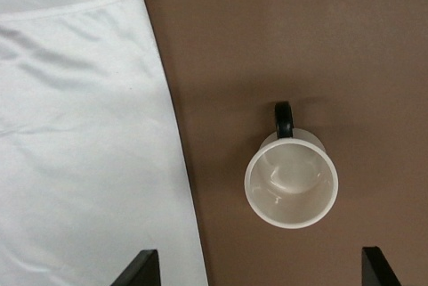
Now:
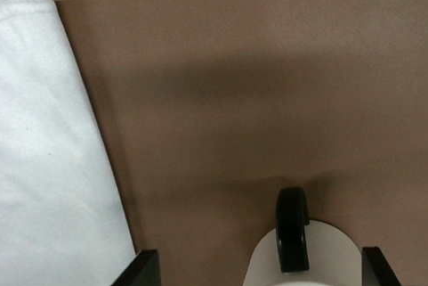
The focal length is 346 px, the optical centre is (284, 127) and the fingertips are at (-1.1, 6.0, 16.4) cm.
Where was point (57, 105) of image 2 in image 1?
[140, 56]
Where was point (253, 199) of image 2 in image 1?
[258, 115]
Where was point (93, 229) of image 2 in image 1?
[157, 136]
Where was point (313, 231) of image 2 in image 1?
[296, 131]
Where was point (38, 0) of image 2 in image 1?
out of view
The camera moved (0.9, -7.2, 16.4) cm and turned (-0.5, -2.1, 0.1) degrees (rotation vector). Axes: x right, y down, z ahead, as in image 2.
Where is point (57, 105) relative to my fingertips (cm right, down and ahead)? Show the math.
In image 1: (140, 56)
Lens distortion: small
Corrected for the turn = (140, 56) rotated by (0.5, 2.1, -0.1) degrees = (154, 54)
Parallax in x = 154 - 57 = 97 px
Pixels from centre = 154 - 284 = -130 px
Depth = (focal length * move right - pixels from centre * move ahead) / parallax = (346 * 0.9 - (-130) * 16.4) / 97 = (311.4 - (-2132)) / 97 = 2443.4 / 97 = 25.2 cm
Right of the camera: about -16.7 cm
Down from the camera: about -1.6 cm
From the fingertips = (right, down, depth) - fingertips = (-16.7, -1.6, 25.2) - (-1.1, 6.0, 16.4) = (-15.6, -7.6, 8.8) cm
Between the fingers? no
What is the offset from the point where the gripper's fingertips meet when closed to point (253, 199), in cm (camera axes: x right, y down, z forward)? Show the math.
In image 1: (258, 115)
Lens distortion: small
Corrected for the turn = (258, 115) rotated by (0.5, 2.1, -0.1) degrees = (271, 112)
Parallax in y = 112 - 199 = -87 px
Pixels from centre = 112 - 127 = -15 px
Depth = (focal length * move down - pixels from centre * move ahead) / parallax = (346 * (-7.2) - (-15) * 16.4) / (-87) = (-2491.2 - (-246)) / (-87) = -2245.2 / (-87) = 25.8 cm
Right of the camera = (x - centre x) * depth / focal length = (253 - 284) * 25.8 / 346 = -2.3 cm
Down from the camera = (y - centre y) * depth / focal length = (199 - 127) * 25.8 / 346 = 5.4 cm
From the fingertips = (right, down, depth) - fingertips = (-2.3, 5.4, 25.8) - (-1.1, 6.0, 16.4) = (-1.2, -0.6, 9.4) cm
Between the fingers? no
